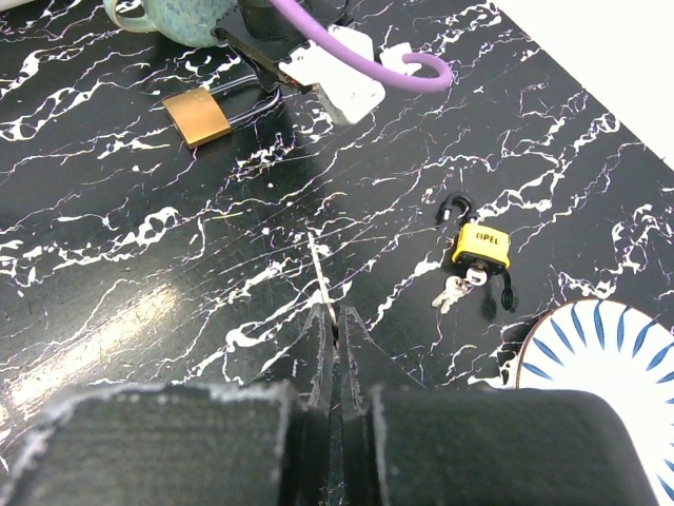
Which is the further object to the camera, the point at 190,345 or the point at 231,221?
the point at 231,221

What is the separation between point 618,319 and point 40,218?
1.782 feet

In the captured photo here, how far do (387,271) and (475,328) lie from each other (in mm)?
98

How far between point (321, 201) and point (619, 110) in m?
0.404

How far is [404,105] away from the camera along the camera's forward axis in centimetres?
46.5

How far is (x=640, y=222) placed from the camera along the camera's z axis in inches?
18.22

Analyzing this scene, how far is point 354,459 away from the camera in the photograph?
5.6 centimetres

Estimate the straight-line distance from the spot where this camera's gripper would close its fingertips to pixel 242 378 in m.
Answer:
0.219

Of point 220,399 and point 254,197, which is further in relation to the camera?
point 254,197

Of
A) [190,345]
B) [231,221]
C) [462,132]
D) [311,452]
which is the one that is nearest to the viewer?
[311,452]

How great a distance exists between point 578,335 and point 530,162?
198mm

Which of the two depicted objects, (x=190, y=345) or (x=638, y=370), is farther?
(x=638, y=370)

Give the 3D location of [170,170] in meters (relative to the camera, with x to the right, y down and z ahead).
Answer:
(-0.163, -0.083, 0.391)

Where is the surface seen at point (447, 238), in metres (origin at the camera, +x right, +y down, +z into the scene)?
(0.106, -0.019, 0.414)

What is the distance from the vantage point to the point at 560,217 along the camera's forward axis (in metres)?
0.447

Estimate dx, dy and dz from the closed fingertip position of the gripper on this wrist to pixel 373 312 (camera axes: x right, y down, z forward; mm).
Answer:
(31, 31, 226)

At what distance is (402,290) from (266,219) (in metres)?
0.144

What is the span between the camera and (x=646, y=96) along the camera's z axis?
1.571 feet

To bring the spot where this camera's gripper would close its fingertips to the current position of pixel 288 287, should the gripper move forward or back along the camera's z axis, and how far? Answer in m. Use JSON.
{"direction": "forward", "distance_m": 0.221}

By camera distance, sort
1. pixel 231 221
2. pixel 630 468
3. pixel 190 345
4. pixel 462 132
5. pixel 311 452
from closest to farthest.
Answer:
1. pixel 630 468
2. pixel 311 452
3. pixel 190 345
4. pixel 231 221
5. pixel 462 132

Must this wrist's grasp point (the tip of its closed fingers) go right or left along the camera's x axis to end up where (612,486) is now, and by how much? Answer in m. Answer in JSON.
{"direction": "right", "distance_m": 0.021}

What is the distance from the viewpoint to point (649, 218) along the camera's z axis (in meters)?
0.467

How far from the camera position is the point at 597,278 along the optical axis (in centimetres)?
42.7

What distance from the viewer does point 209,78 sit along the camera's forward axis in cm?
43.5

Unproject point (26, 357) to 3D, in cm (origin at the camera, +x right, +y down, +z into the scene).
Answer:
(-24.5, 7.8, 31.7)

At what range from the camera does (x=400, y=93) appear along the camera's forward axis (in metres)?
0.471

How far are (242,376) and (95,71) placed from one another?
13.49 inches
